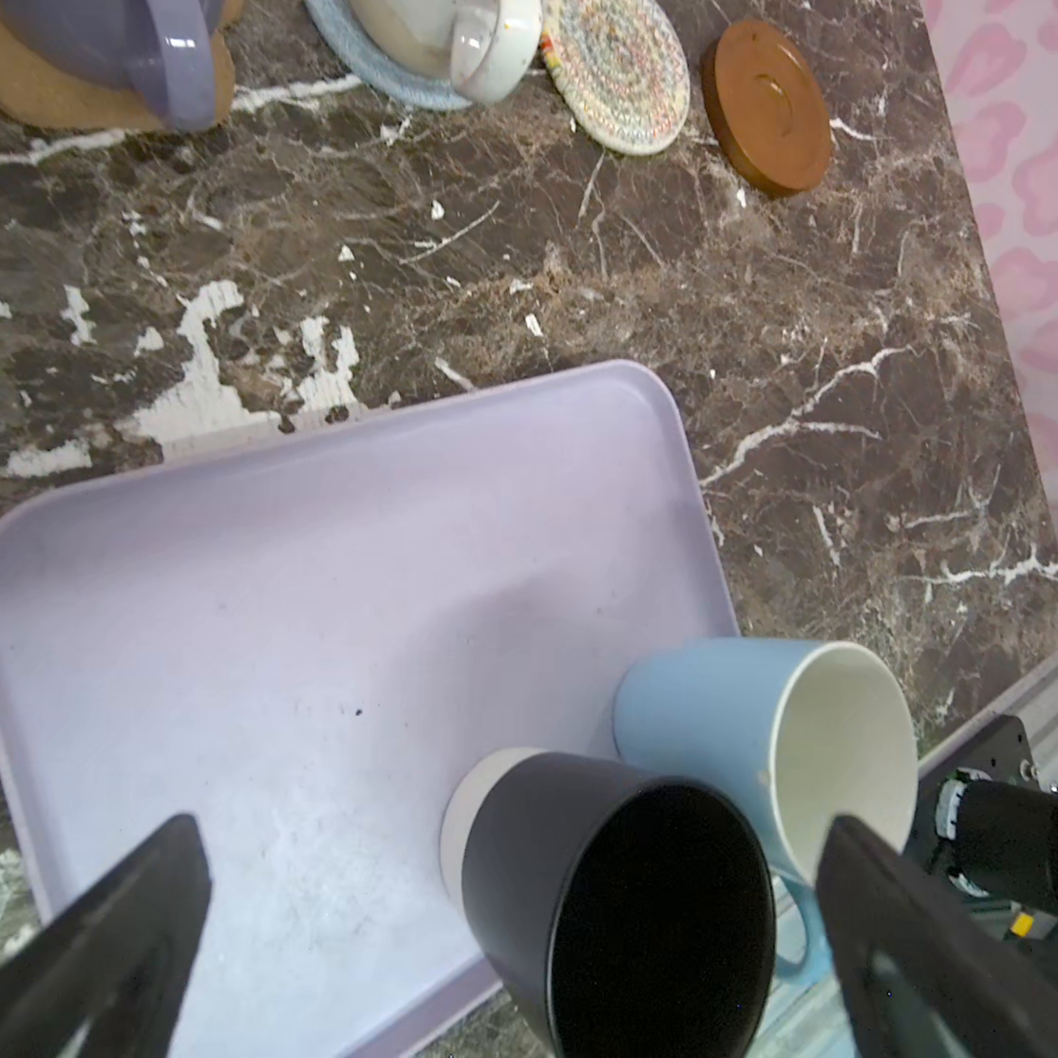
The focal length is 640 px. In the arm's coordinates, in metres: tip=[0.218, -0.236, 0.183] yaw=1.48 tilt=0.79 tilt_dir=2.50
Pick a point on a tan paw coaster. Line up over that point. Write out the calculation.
Tan paw coaster: pixel (28, 86)
Spot straight below the gripper: (286, 711)
Offset right in the image: about -0.102 m
Offset up in the image: about 0.208 m
Image right, in the arm's axes = (cos(yaw), sin(yaw)) = (cos(1.48), sin(1.48)) = (0.091, 0.996)
Image up, in the arm's axes = (-sin(yaw), cos(yaw)) = (-0.996, 0.091)
Move = offset right * image right + offset up * image up = -0.102 * (0.091, 0.996) + 0.208 * (-0.996, 0.091) = (-0.216, -0.083) m
Target = tip + move = (0.218, -0.236) + (-0.216, -0.083) = (0.002, -0.319) m
Distance to move = sqrt((-0.216)^2 + (-0.083)^2) = 0.231 m
Lined up to begin with (within 0.02 m)? 0.231 >= 0.02, so no
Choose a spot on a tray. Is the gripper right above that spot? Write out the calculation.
Tray: pixel (261, 632)
Spot straight below the gripper: (286, 711)
Offset right in the image: about -0.011 m
Offset up in the image: about 0.027 m
Image right, in the arm's axes = (cos(yaw), sin(yaw)) = (cos(1.48), sin(1.48)) = (0.091, 0.996)
Image up, in the arm's axes = (-sin(yaw), cos(yaw)) = (-0.996, 0.091)
Move = offset right * image right + offset up * image up = -0.011 * (0.091, 0.996) + 0.027 * (-0.996, 0.091) = (-0.028, -0.008) m
Target = tip + move = (0.218, -0.236) + (-0.028, -0.008) = (0.190, -0.244) m
Distance to move = sqrt((-0.028)^2 + (-0.008)^2) = 0.029 m
Lined up (within 0.02 m)? 0.029 >= 0.02, so no
